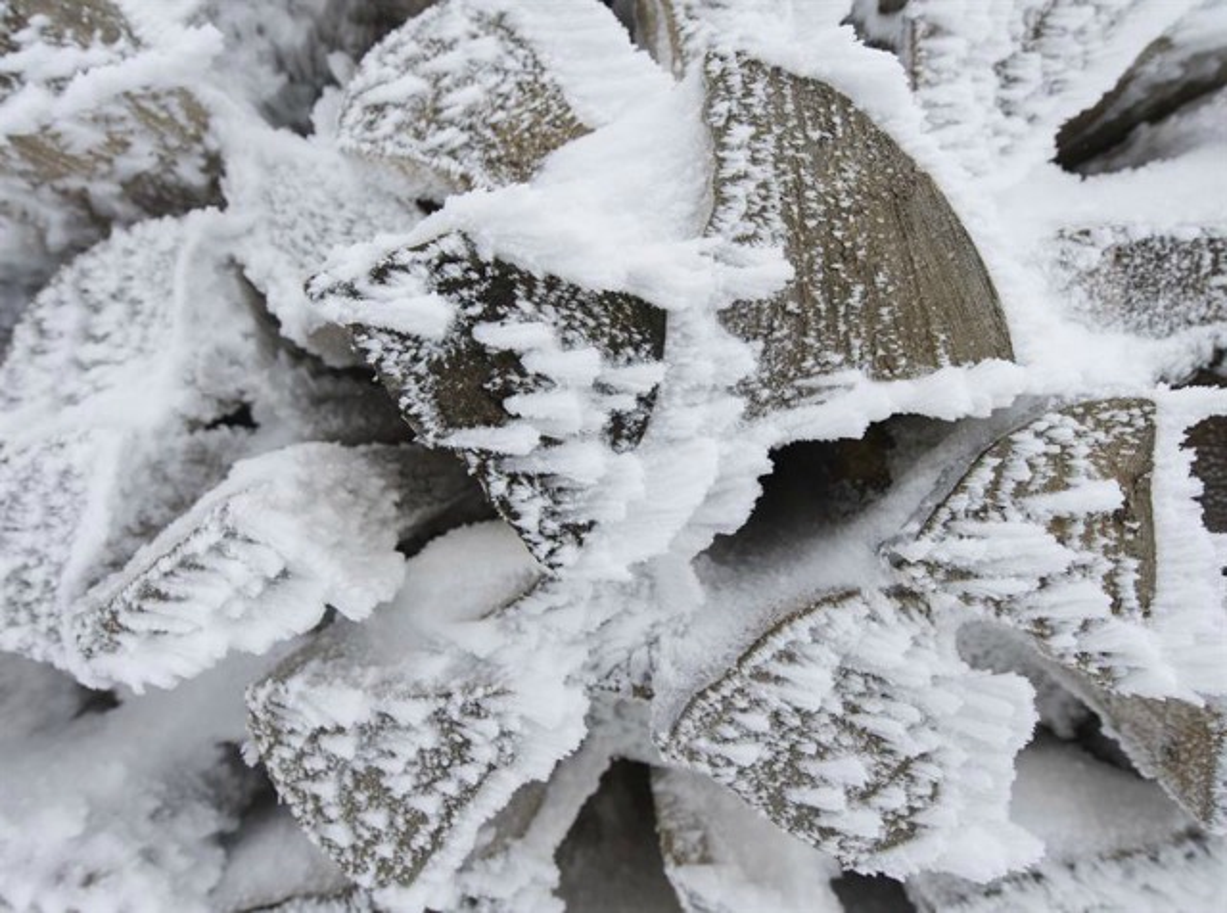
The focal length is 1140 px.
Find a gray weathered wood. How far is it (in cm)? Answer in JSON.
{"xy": [857, 733], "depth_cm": 43.5}
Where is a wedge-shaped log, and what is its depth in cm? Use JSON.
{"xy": [265, 559], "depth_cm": 41.1}
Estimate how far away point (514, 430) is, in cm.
38.4
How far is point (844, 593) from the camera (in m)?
0.436
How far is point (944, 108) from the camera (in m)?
0.482
